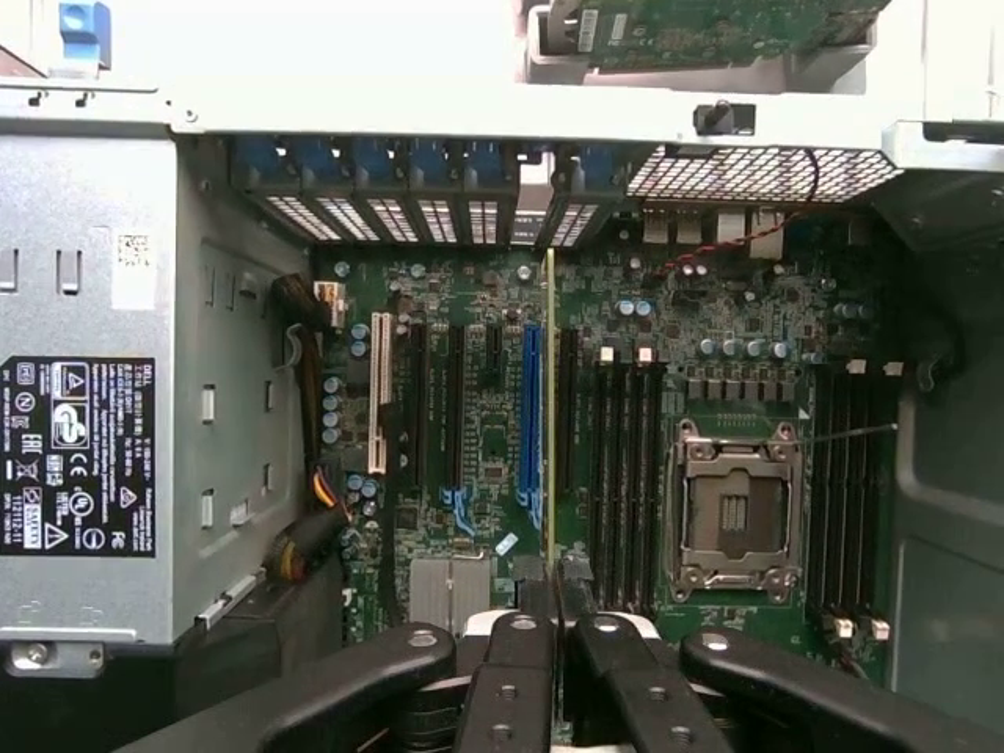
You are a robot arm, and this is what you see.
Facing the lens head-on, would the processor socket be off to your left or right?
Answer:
Left.
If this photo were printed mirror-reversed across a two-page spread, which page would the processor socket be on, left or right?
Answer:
Left.
